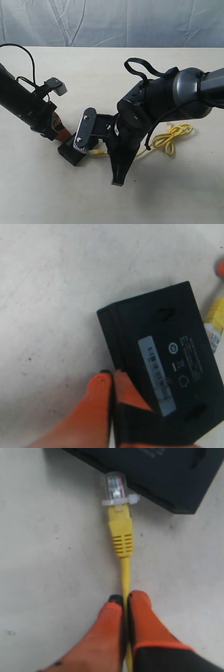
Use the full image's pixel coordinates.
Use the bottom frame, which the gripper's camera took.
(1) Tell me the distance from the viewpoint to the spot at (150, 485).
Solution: About 4.0 inches
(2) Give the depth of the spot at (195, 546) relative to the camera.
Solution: About 5.6 inches
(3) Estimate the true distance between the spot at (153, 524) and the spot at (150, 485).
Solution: About 1.4 inches
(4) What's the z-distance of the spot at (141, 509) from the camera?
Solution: About 5.2 inches
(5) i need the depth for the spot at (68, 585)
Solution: About 5.2 inches
